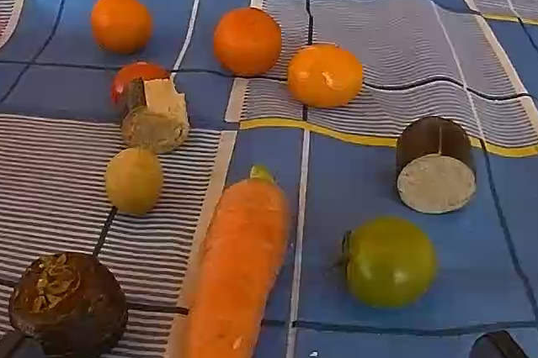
camera to the green tomato @ x=391, y=261 distance pls
17.0 cm
Looking at the picture, what's the actual width of the yellowish fruit @ x=133, y=180?
2.4 cm
Estimate how far from the lens the yellowish fruit @ x=133, y=180 is.
20.6 cm
Need the closer of the carrot @ x=233, y=309 and the red tomato @ x=133, y=80 to the camera.
the carrot
